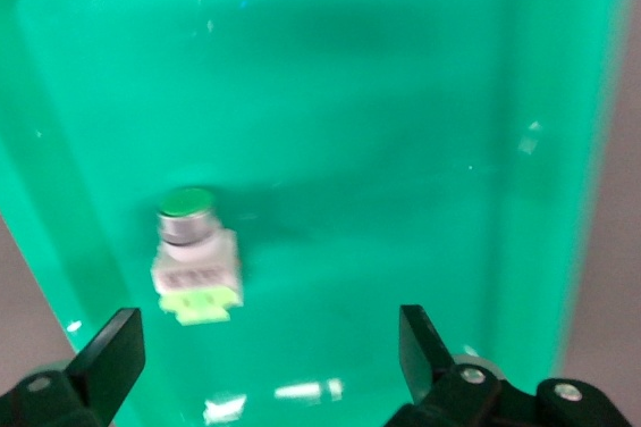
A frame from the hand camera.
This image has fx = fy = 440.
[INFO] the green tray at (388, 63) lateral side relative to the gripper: Right.
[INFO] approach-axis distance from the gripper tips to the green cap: 0.052 m.
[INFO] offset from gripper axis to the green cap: Left: 0.045 m, up: 0.042 m.
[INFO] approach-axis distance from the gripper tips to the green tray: 0.049 m.
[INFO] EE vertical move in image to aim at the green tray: Up.
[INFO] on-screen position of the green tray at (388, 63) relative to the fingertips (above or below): Above.
